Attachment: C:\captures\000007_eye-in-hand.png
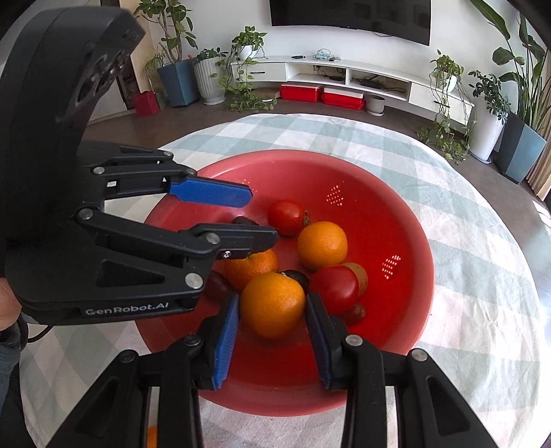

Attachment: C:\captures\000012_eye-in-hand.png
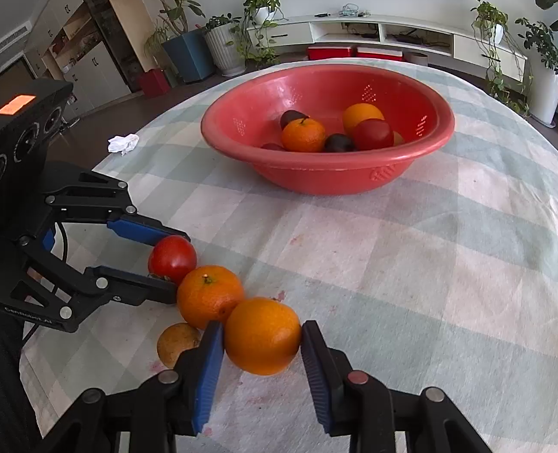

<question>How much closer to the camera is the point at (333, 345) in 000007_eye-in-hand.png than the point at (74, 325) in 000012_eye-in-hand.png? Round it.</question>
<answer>1 inch</answer>
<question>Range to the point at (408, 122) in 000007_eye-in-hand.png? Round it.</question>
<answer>roughly 60 inches</answer>
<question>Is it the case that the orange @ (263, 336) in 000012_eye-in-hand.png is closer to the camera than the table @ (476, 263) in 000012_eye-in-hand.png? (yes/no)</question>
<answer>yes</answer>
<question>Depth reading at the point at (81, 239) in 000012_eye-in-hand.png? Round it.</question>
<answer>roughly 9 inches</answer>
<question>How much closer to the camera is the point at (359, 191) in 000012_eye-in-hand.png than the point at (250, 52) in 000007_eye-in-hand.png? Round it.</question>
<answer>54 inches</answer>
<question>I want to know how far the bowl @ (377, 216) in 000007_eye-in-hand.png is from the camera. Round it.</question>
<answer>roughly 6 inches</answer>
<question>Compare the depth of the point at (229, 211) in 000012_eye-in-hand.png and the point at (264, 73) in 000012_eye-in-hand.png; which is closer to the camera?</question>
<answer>the point at (229, 211) in 000012_eye-in-hand.png</answer>
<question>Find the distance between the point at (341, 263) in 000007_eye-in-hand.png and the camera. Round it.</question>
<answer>roughly 6 inches</answer>
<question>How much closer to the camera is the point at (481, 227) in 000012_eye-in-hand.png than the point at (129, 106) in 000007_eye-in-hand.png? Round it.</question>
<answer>89 inches</answer>
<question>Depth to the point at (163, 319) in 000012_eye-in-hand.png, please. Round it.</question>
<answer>roughly 6 inches</answer>
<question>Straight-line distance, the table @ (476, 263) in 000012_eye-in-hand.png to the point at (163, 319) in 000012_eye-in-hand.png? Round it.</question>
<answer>roughly 8 inches</answer>
